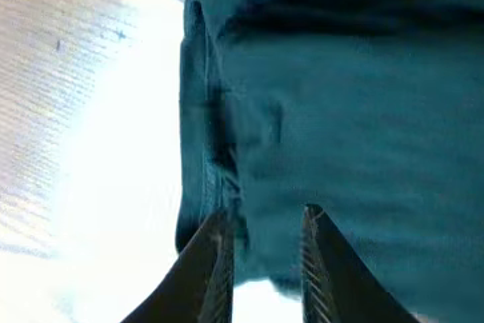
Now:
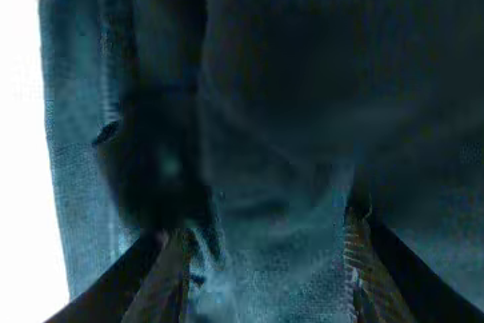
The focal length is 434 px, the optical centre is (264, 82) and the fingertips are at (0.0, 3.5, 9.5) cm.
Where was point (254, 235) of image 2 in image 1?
[248, 159]
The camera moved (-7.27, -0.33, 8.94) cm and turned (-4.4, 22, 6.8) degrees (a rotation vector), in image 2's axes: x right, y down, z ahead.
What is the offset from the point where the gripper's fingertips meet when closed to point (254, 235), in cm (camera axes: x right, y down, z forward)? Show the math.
In image 1: (248, 159)
Lens distortion: small
With the camera's turn undone = (248, 159) rotated by (4.4, -22, -6.8) degrees = (80, 142)
Shift in x = 80 - 254 = -174 px
Pixels from centre = 80 - 264 = -184 px
Depth = (focal length · move right - pixels from centre · move ahead) / shift = (434 · (-7.27) - (-184) · 8.94) / (-174) = (-3155.18 - (-1644.96)) / (-174) = -1510.22 / (-174) = 8.7 cm
Right of the camera = (x - centre x) · depth / focal length = (254 - 264) · 8.7 / 434 = -0.2 cm
Down from the camera = (y - centre y) · depth / focal length = (235 - 82) · 8.7 / 434 = 3.1 cm
From the fingertips = (right, down, depth) - fingertips = (-0.2, 3.1, 8.7) - (0.0, 3.5, 9.5) = (-0.2, -0.4, -0.8) cm
Between the fingers? yes
